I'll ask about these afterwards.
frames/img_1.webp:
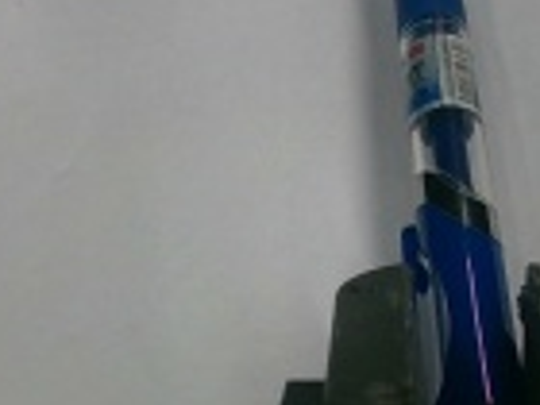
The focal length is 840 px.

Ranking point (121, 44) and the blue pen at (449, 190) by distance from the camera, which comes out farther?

That would be point (121, 44).

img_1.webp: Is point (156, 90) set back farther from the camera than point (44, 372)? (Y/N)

Y.

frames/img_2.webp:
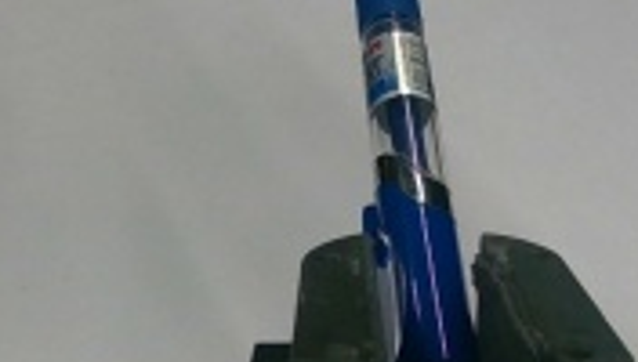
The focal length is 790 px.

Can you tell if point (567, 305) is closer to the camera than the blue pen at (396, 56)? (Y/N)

Y.

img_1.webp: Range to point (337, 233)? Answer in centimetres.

It's 14.1 cm away.

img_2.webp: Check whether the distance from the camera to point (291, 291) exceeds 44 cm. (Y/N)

N.

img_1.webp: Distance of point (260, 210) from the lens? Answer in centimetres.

Point (260, 210) sits about 14.6 cm away.

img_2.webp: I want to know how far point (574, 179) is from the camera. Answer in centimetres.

28.4 cm from the camera.

